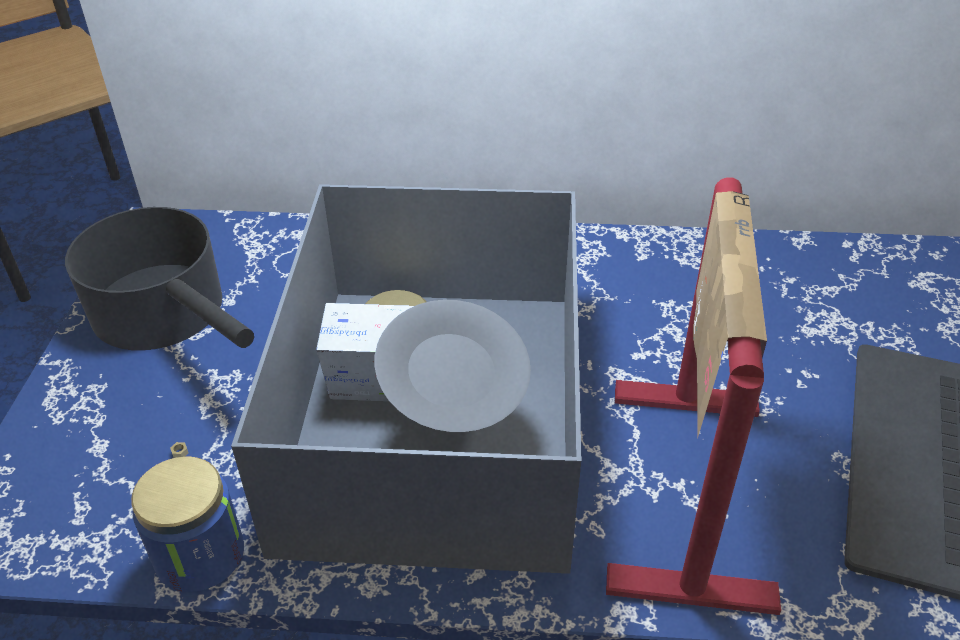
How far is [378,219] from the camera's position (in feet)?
3.682

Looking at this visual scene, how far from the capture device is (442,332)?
0.990m

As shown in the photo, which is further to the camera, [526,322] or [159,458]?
[526,322]

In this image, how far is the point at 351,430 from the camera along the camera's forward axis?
1035 mm

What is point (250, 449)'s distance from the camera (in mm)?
804

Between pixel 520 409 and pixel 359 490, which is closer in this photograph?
pixel 359 490

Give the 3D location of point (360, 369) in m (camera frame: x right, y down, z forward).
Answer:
(-0.130, 0.054, 1.018)

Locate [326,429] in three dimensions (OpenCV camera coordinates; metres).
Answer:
(-0.170, 0.122, 1.036)

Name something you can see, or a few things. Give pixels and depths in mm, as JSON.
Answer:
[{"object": "plate", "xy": [452, 365], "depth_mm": 968}, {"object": "pot", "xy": [146, 262], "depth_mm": 1245}]

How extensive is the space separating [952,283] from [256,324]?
2.949 feet

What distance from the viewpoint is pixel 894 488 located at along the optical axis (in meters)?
0.957

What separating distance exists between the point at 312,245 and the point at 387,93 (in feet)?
1.031

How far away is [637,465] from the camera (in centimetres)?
99.8

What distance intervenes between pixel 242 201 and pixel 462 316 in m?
0.563

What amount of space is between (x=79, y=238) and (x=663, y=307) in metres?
0.734

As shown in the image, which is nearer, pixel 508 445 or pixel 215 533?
pixel 215 533

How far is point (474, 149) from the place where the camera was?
51.88 inches

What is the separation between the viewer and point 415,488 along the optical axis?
32.53 inches
